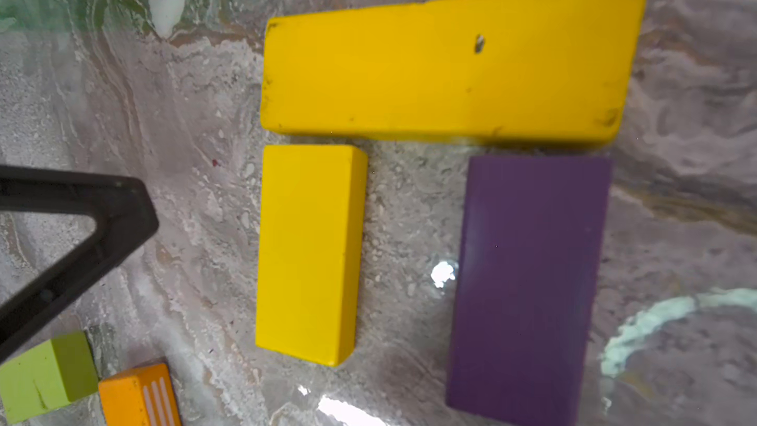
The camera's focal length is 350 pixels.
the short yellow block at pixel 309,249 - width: 0.03m
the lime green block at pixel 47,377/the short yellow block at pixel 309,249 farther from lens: the lime green block
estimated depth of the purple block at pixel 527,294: 0.08m
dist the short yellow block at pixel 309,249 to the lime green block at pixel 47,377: 0.15m
